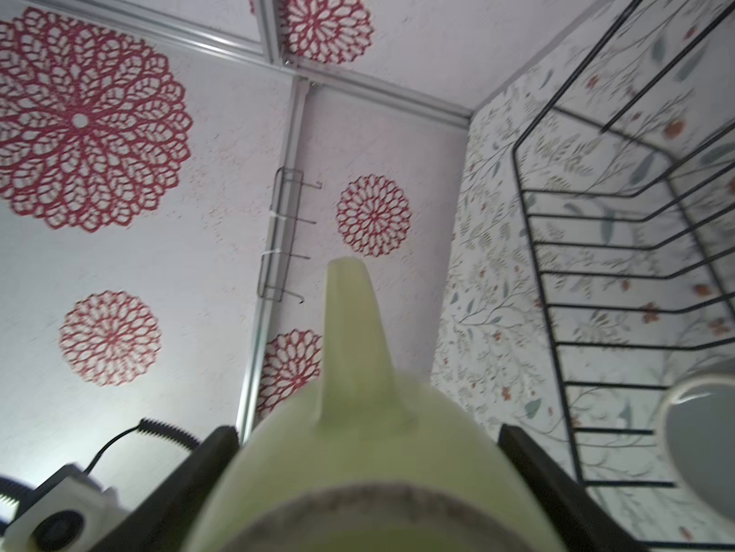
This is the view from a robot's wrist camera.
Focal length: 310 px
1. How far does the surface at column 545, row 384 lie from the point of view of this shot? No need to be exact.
approx. 360 millimetres
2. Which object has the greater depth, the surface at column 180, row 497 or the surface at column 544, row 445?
the surface at column 544, row 445
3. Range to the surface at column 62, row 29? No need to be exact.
approx. 554 millimetres
